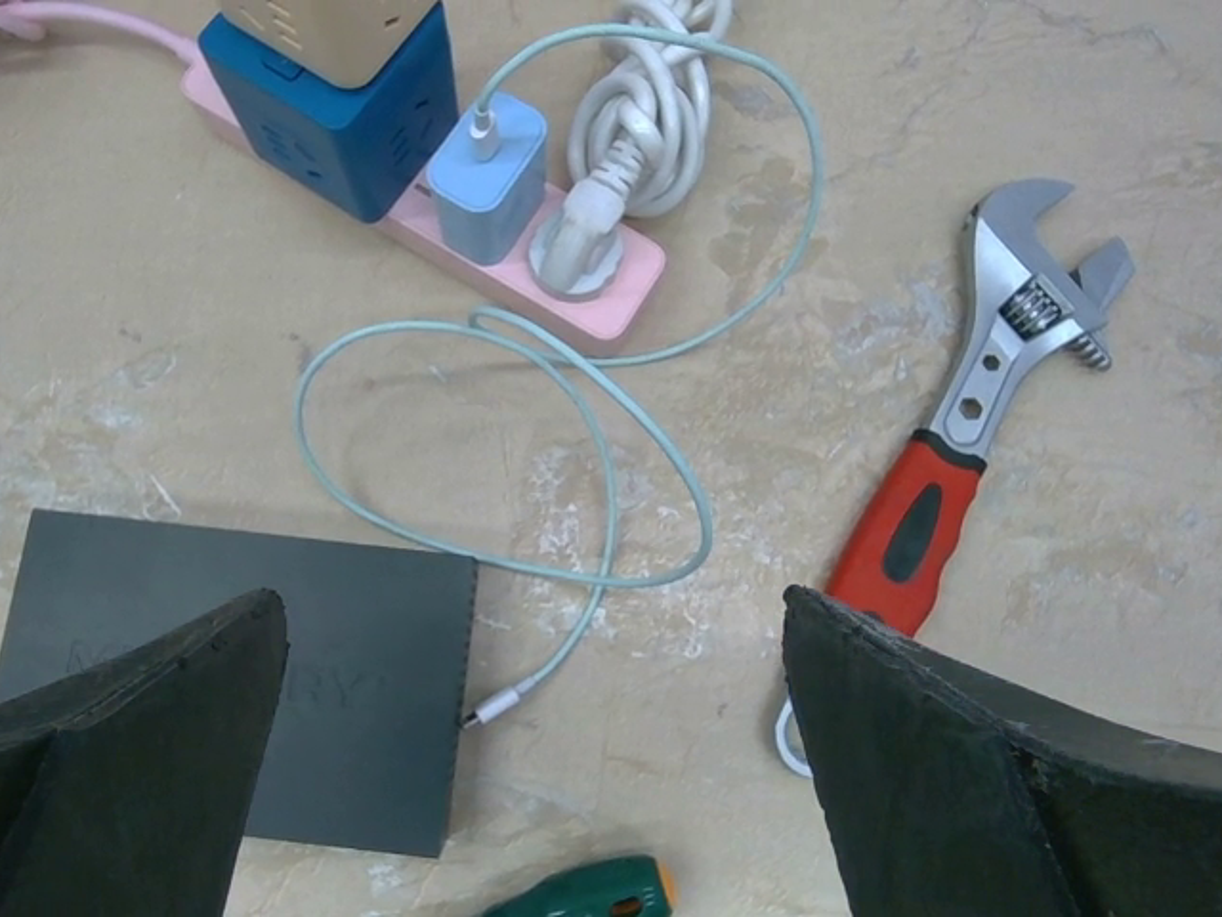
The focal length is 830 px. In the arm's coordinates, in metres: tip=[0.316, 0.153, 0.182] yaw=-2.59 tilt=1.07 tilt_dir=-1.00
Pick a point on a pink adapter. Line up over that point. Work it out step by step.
Pink adapter: at (592, 323)
Going straight down, the gripper lands at: (554, 653)
Offset right in the image ≈ 0.015 m
Offset up in the image ≈ 0.116 m
Image right, in the arm's axes = (cos(yaw), sin(yaw)) = (cos(-2.59), sin(-2.59)) = (-0.852, -0.524)
Image up, in the arm's axes = (-sin(yaw), cos(yaw)) = (0.524, -0.852)
Move = offset right × image right + offset up × image up = 0.015 × (-0.852, -0.524) + 0.116 × (0.524, -0.852) = (0.048, -0.107) m
Target = tip + move = (0.316, 0.153) + (0.048, -0.107) = (0.364, 0.046) m
Distance to move = √(0.048² + (-0.107)²) = 0.117 m
Lined up to begin with (within 0.02 m)? 0.117 ≥ 0.02, so no
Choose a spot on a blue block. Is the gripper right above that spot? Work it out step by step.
Blue block: at (485, 191)
Going straight down, the gripper lands at: (554, 653)
Offset right in the image ≈ -0.020 m
Offset up in the image ≈ 0.143 m
Image right, in the arm's axes = (cos(yaw), sin(yaw)) = (cos(-2.59), sin(-2.59)) = (-0.852, -0.524)
Image up, in the arm's axes = (-sin(yaw), cos(yaw)) = (0.524, -0.852)
Move = offset right × image right + offset up × image up = -0.020 × (-0.852, -0.524) + 0.143 × (0.524, -0.852) = (0.092, -0.111) m
Target = tip + move = (0.316, 0.153) + (0.092, -0.111) = (0.408, 0.042) m
Distance to move = √(0.092² + (-0.111)²) = 0.144 m
Lined up (within 0.02 m)? 0.144 ≥ 0.02, so no
